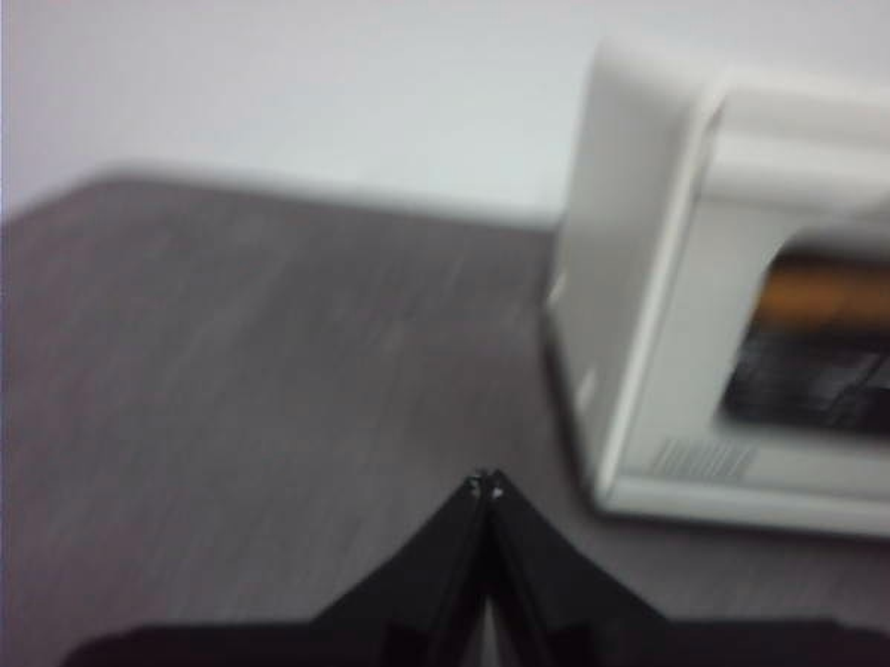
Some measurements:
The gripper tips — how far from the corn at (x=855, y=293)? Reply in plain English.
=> Measured from the fingertips, the corn at (x=855, y=293) is 17.8 centimetres away.
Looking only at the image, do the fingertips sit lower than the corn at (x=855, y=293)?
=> Yes.
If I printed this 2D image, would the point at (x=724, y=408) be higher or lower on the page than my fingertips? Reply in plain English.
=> In the 2D image, the point at (x=724, y=408) appears higher than the fingertips.
